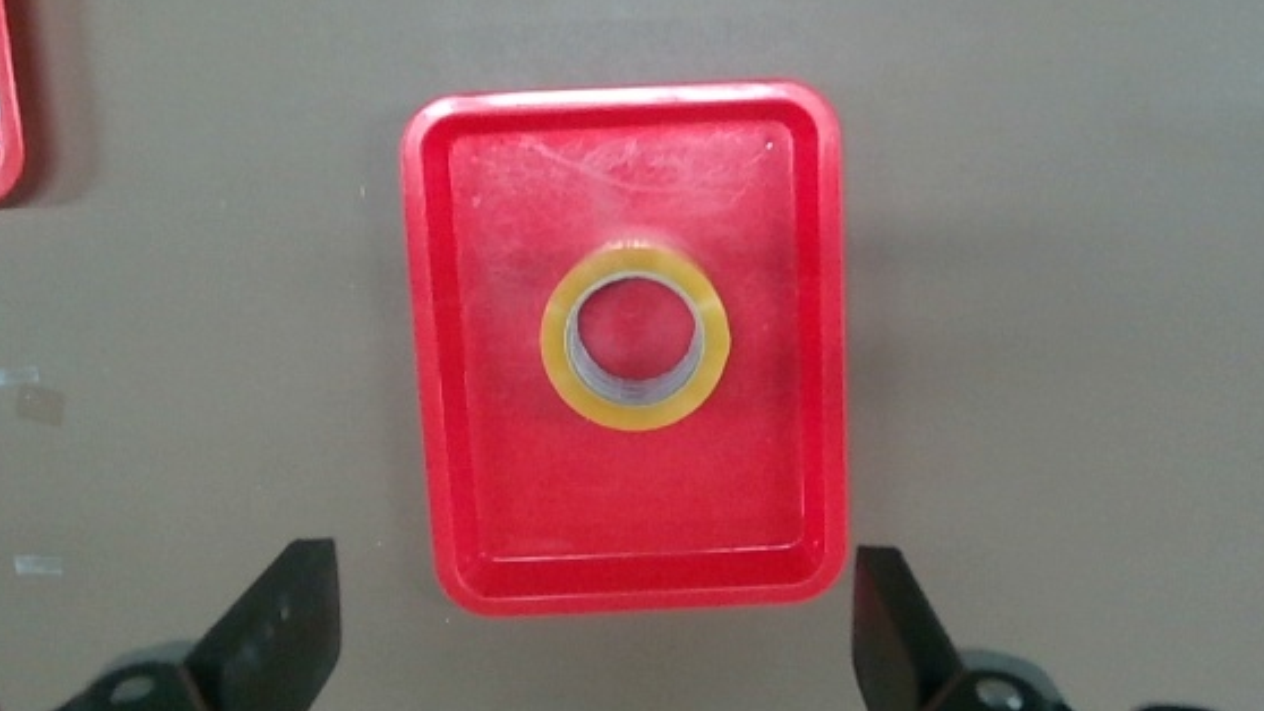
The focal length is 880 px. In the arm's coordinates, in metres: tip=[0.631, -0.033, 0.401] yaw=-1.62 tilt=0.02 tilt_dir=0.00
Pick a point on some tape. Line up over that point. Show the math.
Tape: at (635, 404)
Spot straight below the gripper: (640, 282)
Error right in the image: about -0.004 m
Error up in the image: about -0.066 m
Image right, in the arm's axes = (cos(yaw), sin(yaw)) = (cos(-1.62), sin(-1.62)) = (-0.049, -0.999)
Image up, in the arm's axes = (-sin(yaw), cos(yaw)) = (0.999, -0.049)
Move = error right * image right + error up * image up = -0.004 * (-0.049, -0.999) + (-0.066) * (0.999, -0.049) = (-0.066, 0.007) m
New position = tip + move = (0.631, -0.033) + (-0.066, 0.007) = (0.565, -0.026) m
Distance to move = sqrt((-0.066)^2 + 0.007^2) = 0.066 m
Lined up before moving (within 0.02 m)? 0.066 >= 0.02, so no
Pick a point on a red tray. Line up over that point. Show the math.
Red tray: at (578, 499)
Spot straight below the gripper: (640, 282)
Error right in the image: about -0.043 m
Error up in the image: about -0.145 m
Image right, in the arm's axes = (cos(yaw), sin(yaw)) = (cos(-1.62), sin(-1.62)) = (-0.049, -0.999)
Image up, in the arm's axes = (-sin(yaw), cos(yaw)) = (0.999, -0.049)
Move = error right * image right + error up * image up = -0.043 * (-0.049, -0.999) + (-0.145) * (0.999, -0.049) = (-0.143, 0.050) m
New position = tip + move = (0.631, -0.033) + (-0.143, 0.050) = (0.488, 0.017) m
Distance to move = sqrt((-0.143)^2 + 0.050^2) = 0.151 m
Lined up before moving (within 0.02 m)? 0.151 >= 0.02, so no
